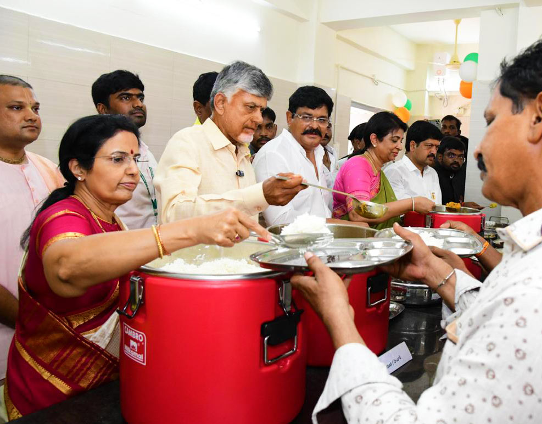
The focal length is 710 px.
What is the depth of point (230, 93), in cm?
232.7
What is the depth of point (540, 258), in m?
1.259
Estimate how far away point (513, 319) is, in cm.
121.2
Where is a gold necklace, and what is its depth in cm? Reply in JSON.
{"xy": [91, 212], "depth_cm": 186.1}
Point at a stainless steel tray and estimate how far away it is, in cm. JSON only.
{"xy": [338, 255], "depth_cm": 156.1}
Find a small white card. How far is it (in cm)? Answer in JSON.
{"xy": [396, 357], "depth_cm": 177.8}
